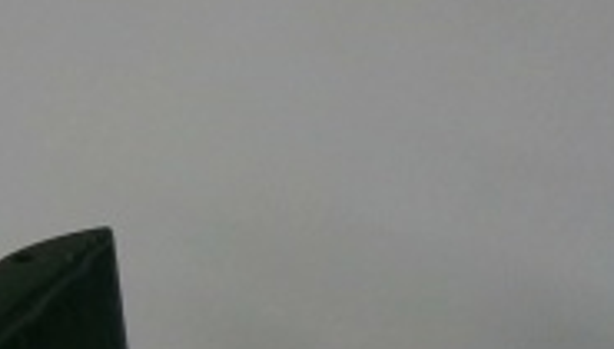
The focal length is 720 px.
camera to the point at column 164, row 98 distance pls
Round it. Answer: ~0.23 m
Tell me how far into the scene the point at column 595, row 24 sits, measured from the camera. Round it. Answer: ~0.23 m
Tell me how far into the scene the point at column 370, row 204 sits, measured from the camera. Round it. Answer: ~0.19 m
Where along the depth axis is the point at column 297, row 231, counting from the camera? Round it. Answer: ~0.19 m
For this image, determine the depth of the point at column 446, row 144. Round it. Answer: ~0.20 m
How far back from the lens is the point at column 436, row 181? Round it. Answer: ~0.20 m
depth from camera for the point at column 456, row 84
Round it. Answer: ~0.22 m
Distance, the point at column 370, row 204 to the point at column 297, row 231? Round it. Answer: ~0.02 m
